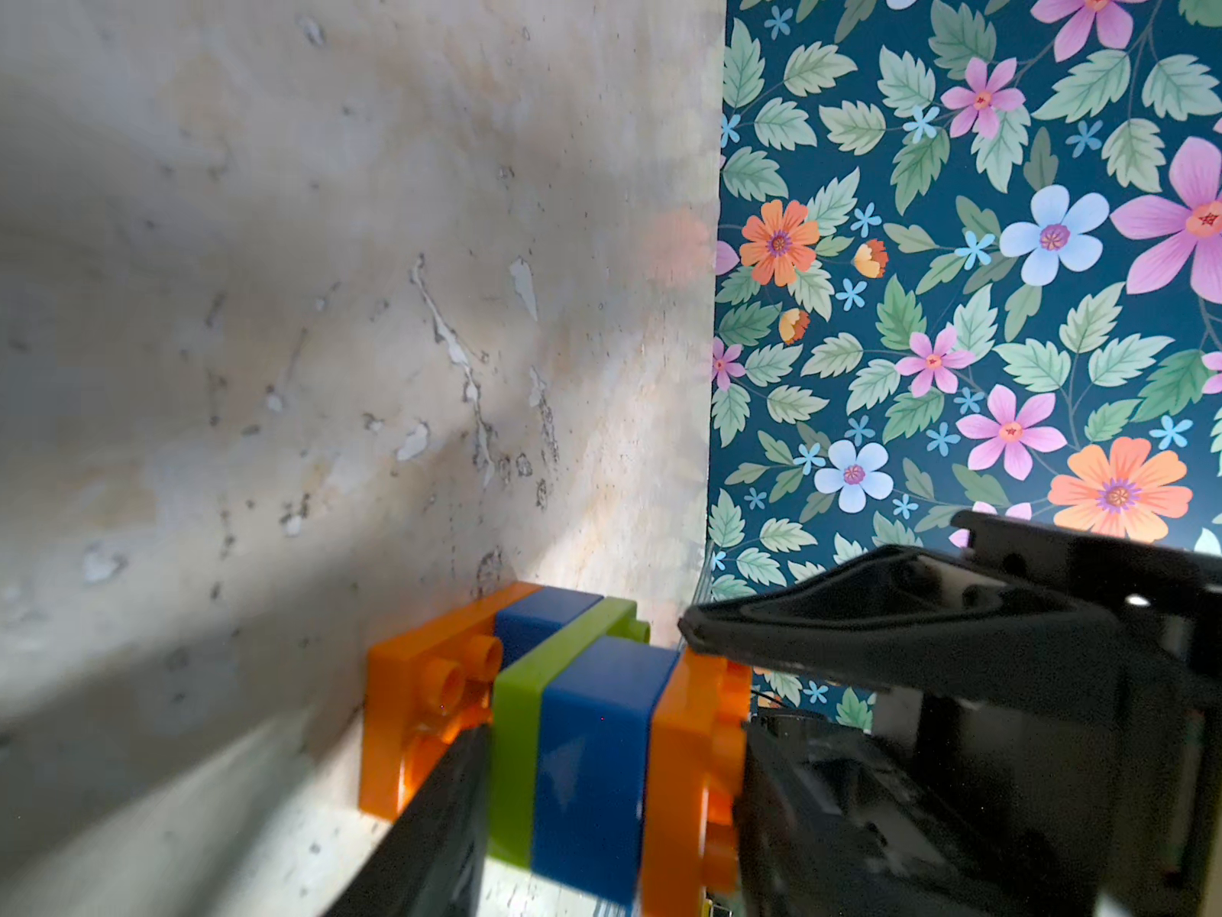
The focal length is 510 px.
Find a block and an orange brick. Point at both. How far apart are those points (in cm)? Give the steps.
Block: at (599, 698), depth ~ 8.7 cm
Orange brick: at (696, 743), depth ~ 8.1 cm
Offset across the image ~ 1.6 cm
Depth offset = 8.7 - 8.1 = 0.6 cm
Total distance = sqrt(offset across the image**2 + depth offset**2) = sqrt(1.6**2 + 0.6**2) = 1.7 cm
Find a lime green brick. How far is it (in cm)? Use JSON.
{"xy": [609, 619], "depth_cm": 12.7}
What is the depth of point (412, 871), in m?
0.06
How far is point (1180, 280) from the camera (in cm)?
51.5
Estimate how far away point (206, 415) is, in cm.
7.1
